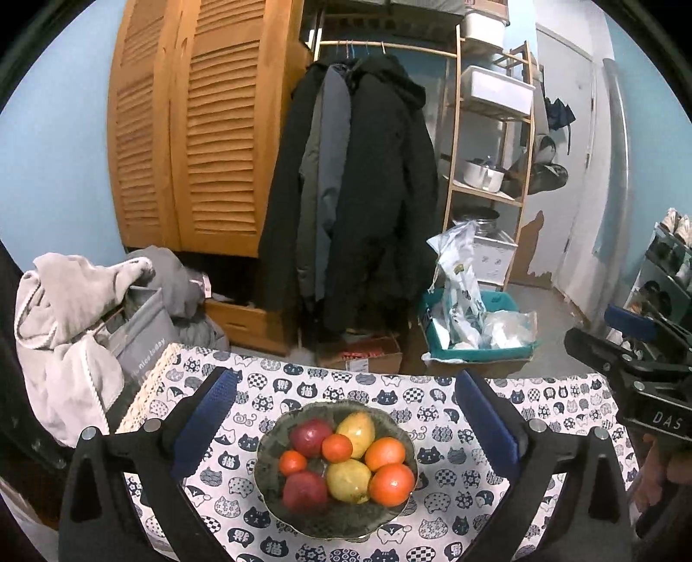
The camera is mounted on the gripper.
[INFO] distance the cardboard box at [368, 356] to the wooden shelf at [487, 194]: 26.8 inches
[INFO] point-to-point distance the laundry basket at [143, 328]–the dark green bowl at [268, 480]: 15.6 inches
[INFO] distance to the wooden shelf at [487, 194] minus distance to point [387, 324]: -9.5 inches
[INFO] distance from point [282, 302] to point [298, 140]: 17.3 inches
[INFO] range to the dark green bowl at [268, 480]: 13.0 inches
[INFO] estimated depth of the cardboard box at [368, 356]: 34.4 inches
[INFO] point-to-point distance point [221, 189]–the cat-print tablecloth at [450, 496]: 35.4 inches
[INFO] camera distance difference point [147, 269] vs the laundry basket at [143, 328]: 6.0 inches
